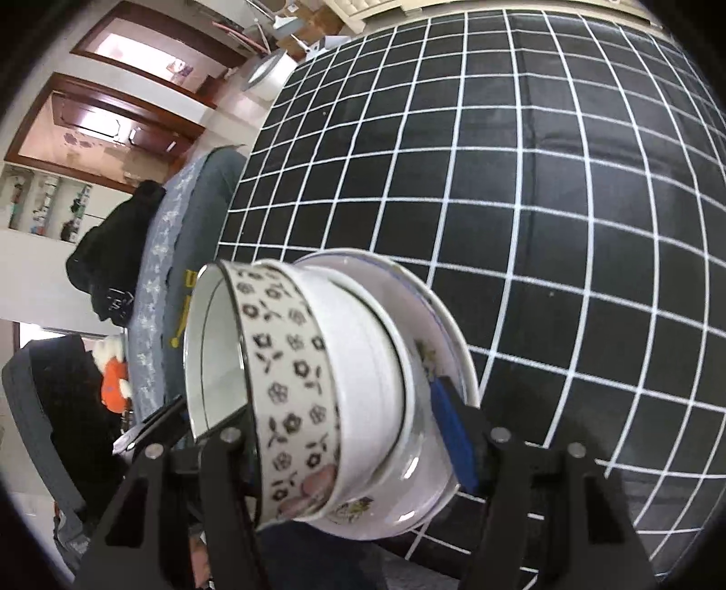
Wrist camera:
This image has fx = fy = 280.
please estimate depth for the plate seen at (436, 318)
The plate seen at (436, 318) sits 0.126 m from the camera.

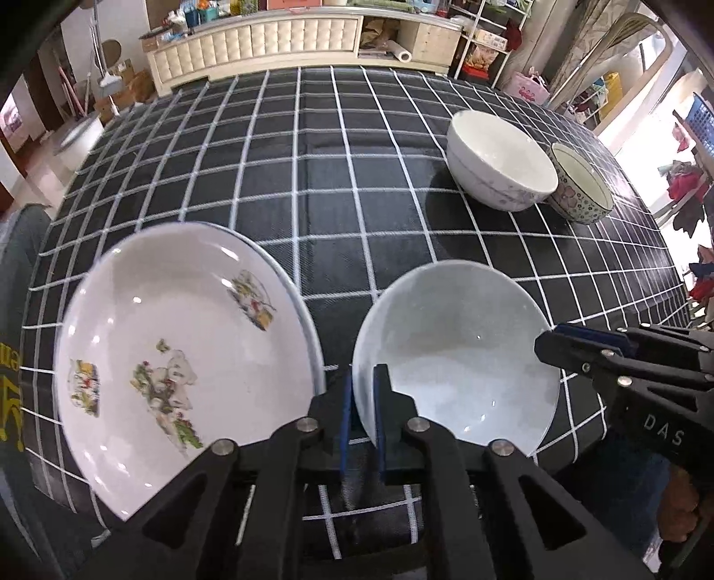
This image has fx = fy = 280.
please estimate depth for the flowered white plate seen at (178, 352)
The flowered white plate seen at (178, 352) sits 0.138 m from the camera.

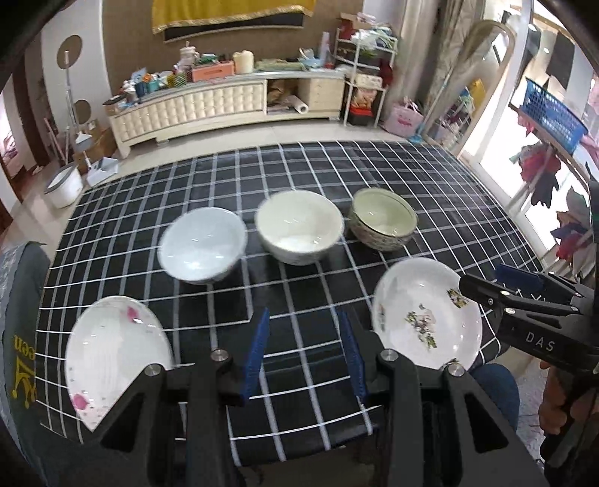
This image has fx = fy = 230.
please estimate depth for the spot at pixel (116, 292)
The spot at pixel (116, 292) sits 0.254 m from the camera.

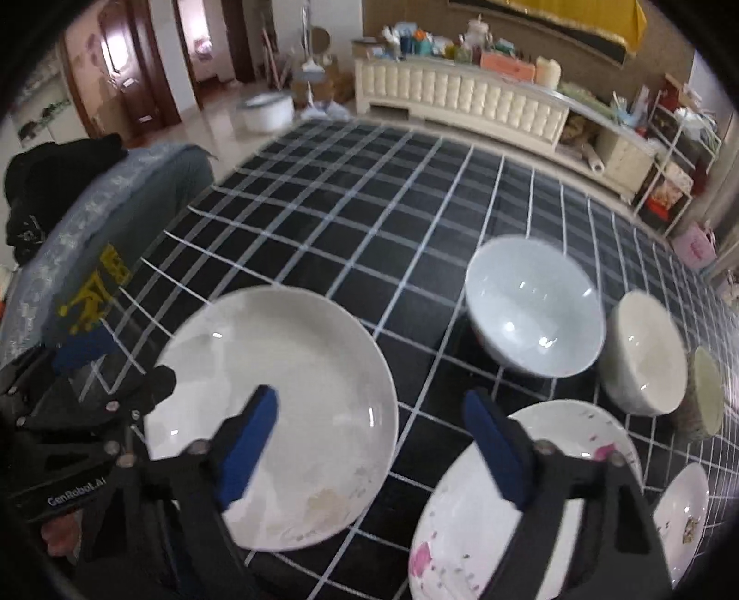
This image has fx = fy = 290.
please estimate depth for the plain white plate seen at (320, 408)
The plain white plate seen at (320, 408) sits 0.177 m from the camera.

